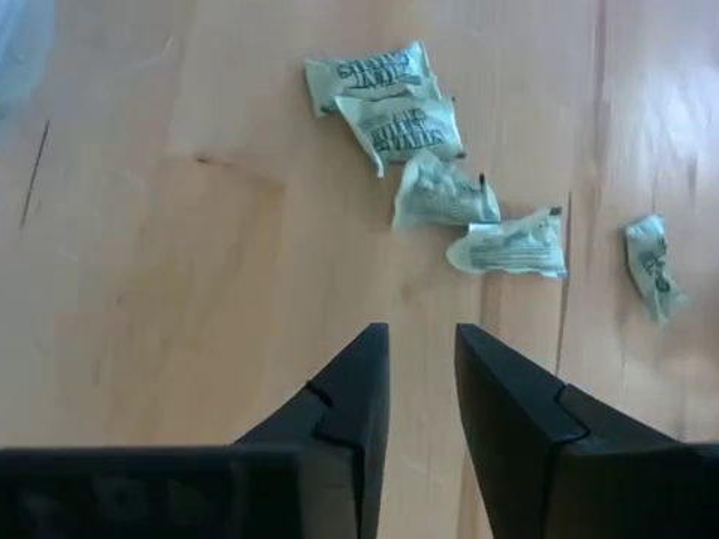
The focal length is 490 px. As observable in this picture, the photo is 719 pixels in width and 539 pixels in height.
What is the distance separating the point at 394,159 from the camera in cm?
19.1

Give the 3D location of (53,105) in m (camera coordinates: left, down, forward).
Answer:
(0.098, -0.053, 0.162)

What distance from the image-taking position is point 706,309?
9.95 inches

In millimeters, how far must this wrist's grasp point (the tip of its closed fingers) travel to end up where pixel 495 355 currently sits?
23

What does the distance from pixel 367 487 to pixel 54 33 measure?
6.86 inches

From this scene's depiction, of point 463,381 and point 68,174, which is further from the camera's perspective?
point 68,174

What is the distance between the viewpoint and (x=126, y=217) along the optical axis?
16.6 cm

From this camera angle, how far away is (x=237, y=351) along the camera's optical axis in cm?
17.4

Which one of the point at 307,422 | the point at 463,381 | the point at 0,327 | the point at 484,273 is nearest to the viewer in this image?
the point at 307,422

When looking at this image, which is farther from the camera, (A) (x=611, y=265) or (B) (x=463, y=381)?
(A) (x=611, y=265)

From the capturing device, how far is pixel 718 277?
258 mm

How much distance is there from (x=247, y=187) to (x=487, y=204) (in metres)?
0.096

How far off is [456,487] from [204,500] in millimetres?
182

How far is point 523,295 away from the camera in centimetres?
21.5

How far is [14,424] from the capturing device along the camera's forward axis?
0.496ft

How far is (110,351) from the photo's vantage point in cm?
16.1

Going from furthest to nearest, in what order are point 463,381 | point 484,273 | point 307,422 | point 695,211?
point 695,211
point 484,273
point 463,381
point 307,422

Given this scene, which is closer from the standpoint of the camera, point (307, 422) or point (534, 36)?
point (307, 422)

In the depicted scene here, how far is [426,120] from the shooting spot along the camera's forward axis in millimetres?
199

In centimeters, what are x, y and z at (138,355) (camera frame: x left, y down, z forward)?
(7.2, 2.8, 16.4)

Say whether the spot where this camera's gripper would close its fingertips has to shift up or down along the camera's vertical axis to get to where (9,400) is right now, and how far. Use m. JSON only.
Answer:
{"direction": "down", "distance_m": 0.021}

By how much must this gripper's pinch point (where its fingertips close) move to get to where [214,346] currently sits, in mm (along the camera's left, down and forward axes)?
(66, 8, 63)

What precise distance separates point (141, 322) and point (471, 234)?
0.406 ft

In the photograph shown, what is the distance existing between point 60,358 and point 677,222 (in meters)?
0.284

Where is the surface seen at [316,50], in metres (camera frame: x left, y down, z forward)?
(0.016, -0.086, 0.192)

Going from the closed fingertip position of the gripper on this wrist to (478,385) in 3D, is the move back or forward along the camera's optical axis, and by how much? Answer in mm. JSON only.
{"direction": "back", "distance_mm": 22}

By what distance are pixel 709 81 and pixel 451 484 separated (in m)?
0.265
